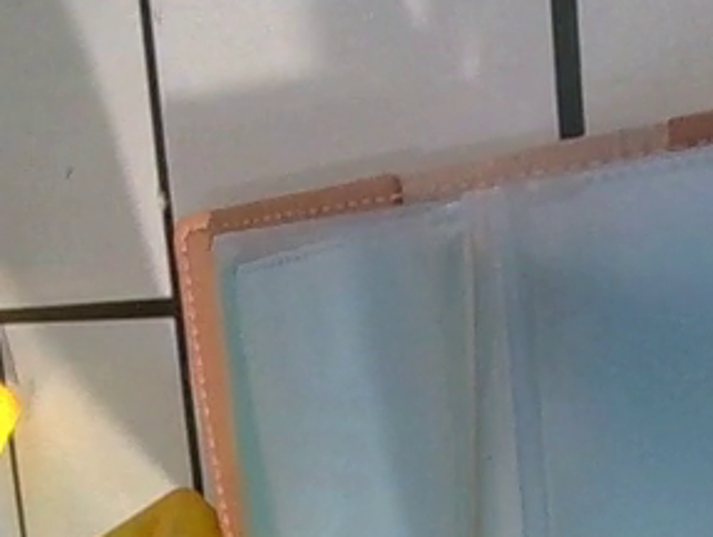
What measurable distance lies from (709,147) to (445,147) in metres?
0.042

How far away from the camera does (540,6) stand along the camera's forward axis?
12.3 centimetres

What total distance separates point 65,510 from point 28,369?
3.8 centimetres

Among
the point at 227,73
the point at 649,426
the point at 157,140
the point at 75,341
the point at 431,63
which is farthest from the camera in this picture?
the point at 75,341

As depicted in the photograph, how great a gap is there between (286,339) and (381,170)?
29 mm

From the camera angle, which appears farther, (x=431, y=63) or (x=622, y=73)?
(x=431, y=63)

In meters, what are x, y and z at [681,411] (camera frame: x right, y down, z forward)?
(0.035, 0.015, 0.101)

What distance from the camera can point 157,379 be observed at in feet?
0.678

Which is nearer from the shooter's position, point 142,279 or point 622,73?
point 622,73

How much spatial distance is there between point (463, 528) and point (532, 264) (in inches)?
1.41

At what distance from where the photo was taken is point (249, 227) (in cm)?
17.2

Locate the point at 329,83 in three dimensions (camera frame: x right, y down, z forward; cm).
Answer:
(-0.4, -2.8, 15.6)

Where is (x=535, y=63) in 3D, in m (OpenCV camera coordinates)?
(0.022, -0.025, 0.124)

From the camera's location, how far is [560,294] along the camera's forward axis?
0.113 meters

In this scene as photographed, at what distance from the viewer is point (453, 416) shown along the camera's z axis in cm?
12.5

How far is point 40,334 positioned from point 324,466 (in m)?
0.130

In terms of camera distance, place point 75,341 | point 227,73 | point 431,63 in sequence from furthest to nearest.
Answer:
point 75,341
point 227,73
point 431,63

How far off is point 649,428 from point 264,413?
2.75 inches

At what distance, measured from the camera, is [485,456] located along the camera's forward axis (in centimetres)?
12.1

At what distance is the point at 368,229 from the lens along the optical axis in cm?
13.5

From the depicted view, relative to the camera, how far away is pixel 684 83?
10.7cm

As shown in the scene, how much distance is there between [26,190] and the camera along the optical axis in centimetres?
25.1

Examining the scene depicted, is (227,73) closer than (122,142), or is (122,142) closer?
(227,73)
